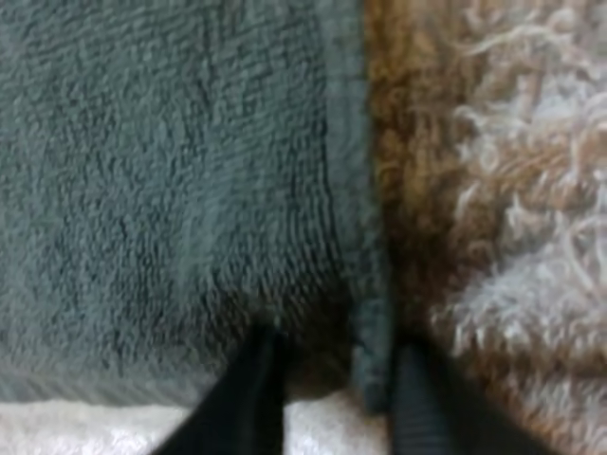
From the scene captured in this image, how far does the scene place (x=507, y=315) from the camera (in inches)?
4.28

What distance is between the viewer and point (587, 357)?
4.13 inches

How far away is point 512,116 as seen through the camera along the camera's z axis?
0.331 feet

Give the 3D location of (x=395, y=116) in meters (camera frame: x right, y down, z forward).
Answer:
(0.016, -0.022, 0.106)

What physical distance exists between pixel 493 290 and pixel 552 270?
0.036ft

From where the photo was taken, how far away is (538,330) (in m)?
0.107

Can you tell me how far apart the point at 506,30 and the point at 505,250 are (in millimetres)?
39

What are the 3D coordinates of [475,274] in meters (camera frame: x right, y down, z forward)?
(0.032, 0.007, 0.111)

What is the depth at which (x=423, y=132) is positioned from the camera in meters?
0.106

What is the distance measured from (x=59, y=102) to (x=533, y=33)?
102 mm

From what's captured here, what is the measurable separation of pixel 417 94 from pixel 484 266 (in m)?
0.035

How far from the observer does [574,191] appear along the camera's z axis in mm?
99

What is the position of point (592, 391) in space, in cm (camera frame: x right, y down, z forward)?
(5.2, 2.9, 10.7)

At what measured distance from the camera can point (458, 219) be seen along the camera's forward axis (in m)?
0.108

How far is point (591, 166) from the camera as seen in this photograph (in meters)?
0.097

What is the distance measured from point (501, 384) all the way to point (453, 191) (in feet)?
0.138

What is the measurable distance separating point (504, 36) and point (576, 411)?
7.2 centimetres

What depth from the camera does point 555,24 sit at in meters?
0.095
